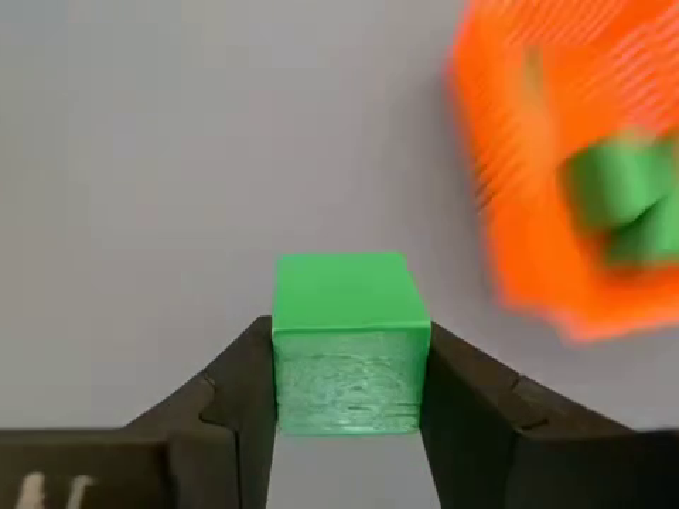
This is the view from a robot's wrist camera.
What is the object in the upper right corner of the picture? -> It is an orange basket.
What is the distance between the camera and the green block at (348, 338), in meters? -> 0.084
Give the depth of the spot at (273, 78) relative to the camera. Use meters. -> 0.212
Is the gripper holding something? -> Yes, the gripper is holding something between its fingers.
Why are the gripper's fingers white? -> The gripper's fingers are not white; they are dark, close to black.
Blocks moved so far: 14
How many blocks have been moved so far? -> So far, 14 blocks have been moved.
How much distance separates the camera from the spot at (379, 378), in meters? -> 0.089
